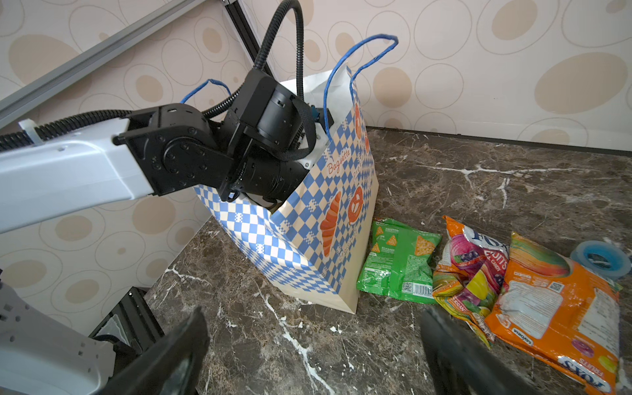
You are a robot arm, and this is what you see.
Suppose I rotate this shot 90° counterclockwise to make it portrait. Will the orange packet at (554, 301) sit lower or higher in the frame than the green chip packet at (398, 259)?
Higher
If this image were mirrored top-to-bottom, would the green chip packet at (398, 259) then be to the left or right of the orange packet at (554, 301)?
Left
